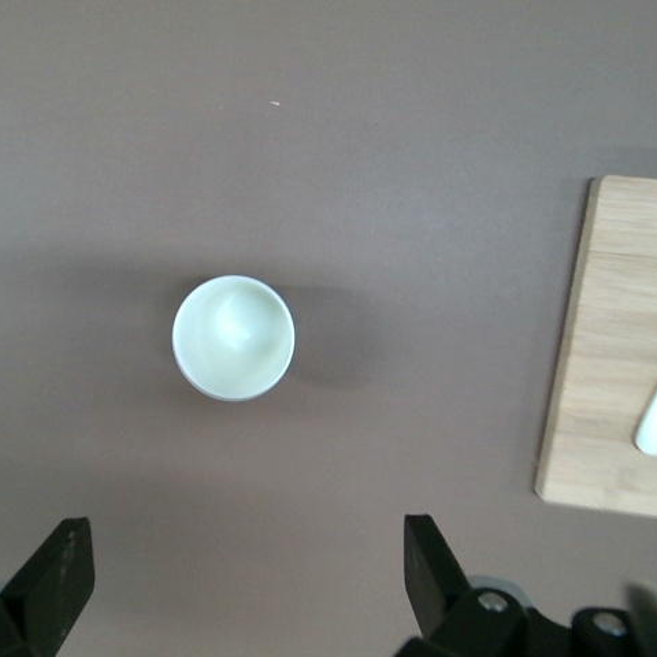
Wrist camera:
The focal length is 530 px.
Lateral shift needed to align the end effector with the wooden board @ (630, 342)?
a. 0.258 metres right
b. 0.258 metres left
a.

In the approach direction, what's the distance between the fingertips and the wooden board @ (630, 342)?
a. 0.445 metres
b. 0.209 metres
b.

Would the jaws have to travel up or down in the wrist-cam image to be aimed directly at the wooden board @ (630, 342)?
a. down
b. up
b.

